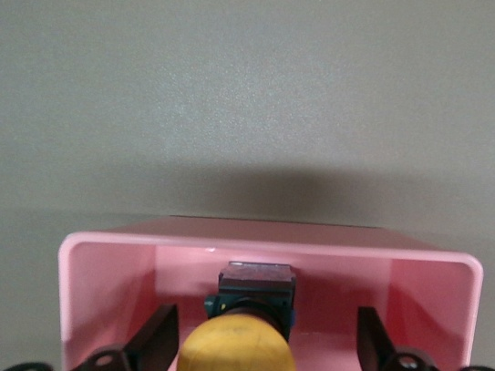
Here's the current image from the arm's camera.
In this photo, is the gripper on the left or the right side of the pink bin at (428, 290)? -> Left.
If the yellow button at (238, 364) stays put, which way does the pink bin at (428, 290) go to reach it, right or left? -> Left.
